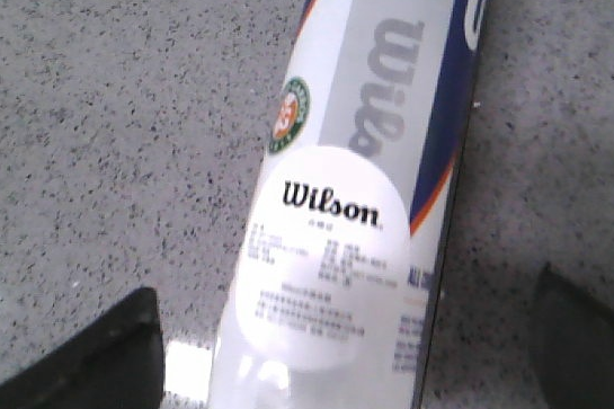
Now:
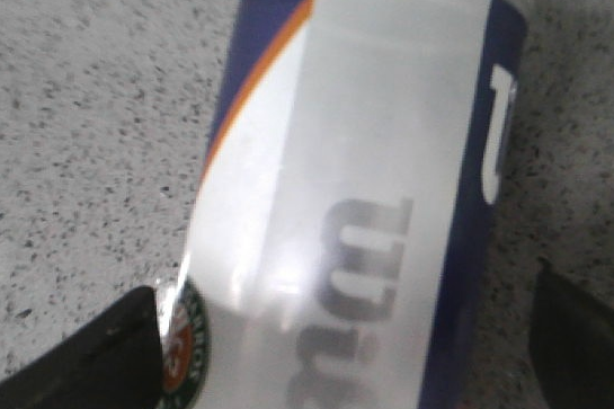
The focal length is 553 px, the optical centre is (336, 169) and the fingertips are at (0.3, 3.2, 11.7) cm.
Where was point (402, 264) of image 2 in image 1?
[418, 56]
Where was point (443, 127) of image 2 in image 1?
out of view
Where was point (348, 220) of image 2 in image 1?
[389, 28]
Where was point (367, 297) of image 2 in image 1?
[399, 70]
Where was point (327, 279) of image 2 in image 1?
[377, 59]
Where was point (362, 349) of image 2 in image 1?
[396, 97]
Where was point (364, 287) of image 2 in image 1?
[397, 65]
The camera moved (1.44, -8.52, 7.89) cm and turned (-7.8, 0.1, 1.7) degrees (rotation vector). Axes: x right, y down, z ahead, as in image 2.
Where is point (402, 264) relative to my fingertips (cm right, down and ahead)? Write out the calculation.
Match in image 1: (418, 56)
Lens distortion: small
Without the rotation = (418, 56) rotated by (7.8, -0.1, -1.7) degrees = (416, -28)
Shift in y = -28 - 264 = -292 px
Pixels from centre = -28 - 169 = -197 px
Depth = (focal length * move down - pixels from centre * move ahead) / shift = (553 * (-8.52) - (-197) * 7.89) / (-292) = (-4711.56 - (-1554.33)) / (-292) = -3157.23 / (-292) = 10.8 cm
Right of the camera = (x - centre x) * depth / focal length = (402 - 336) * 10.8 / 553 = 1.3 cm
Down from the camera = (y - centre y) * depth / focal length = (264 - 169) * 10.8 / 553 = 1.9 cm
Offset = (right, down, depth) - fingertips = (1.3, 1.9, 10.8) - (0.3, 3.2, 11.7) = (1.0, -1.3, -0.9) cm
Would closing now pinch that exact spot? maybe
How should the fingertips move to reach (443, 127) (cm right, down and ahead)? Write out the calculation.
Match in image 1: out of view, so can't triangulate
Depth ≈ 10.9 cm
Right of the camera = (x - centre x) * depth / focal length = (443 - 336) * 10.9 / 553 = 2.1 cm
Down from the camera = (y - centre y) * depth / focal length = (127 - 169) * 10.9 / 553 = -0.8 cm
Offset = (right, down, depth) - fingertips = (2.1, -0.8, 10.9) - (0.3, 3.2, 11.7) = (1.8, -4.0, -0.8) cm
Would closing now pinch that exact spot? no
